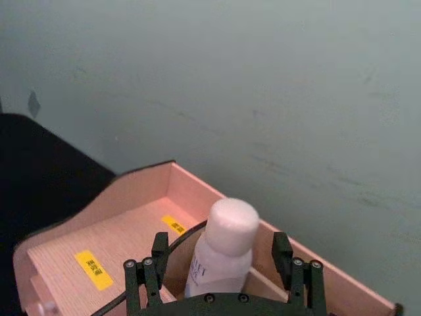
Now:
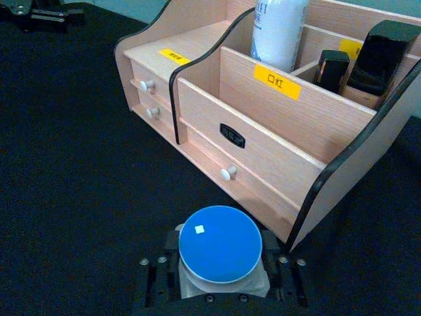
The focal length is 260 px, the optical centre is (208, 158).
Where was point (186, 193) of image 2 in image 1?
out of view
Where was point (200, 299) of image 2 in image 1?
on the gripper
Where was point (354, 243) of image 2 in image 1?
out of view
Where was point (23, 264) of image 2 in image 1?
out of view
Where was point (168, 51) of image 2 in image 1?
[87, 255]
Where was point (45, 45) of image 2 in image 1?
out of view
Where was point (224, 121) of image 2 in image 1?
out of view
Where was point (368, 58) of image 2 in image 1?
out of view
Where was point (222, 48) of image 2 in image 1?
hidden
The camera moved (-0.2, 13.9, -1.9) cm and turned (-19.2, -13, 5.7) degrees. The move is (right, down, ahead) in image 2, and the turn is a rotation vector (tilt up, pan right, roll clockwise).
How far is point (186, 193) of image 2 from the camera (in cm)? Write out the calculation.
Same point in image 1: out of view, so can't triangulate
Depth by eye ≈ 26.5 cm
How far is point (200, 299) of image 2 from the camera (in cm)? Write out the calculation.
Same point in image 1: it moves with the camera, so can't triangulate
Depth by eye ≈ 10.2 cm
